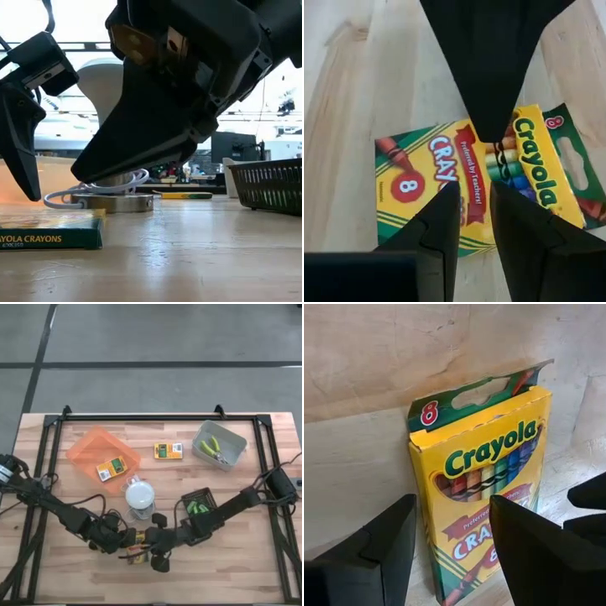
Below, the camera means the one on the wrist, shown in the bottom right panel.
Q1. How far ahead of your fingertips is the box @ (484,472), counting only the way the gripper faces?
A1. 8 millimeters

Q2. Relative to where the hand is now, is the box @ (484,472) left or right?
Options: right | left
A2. right

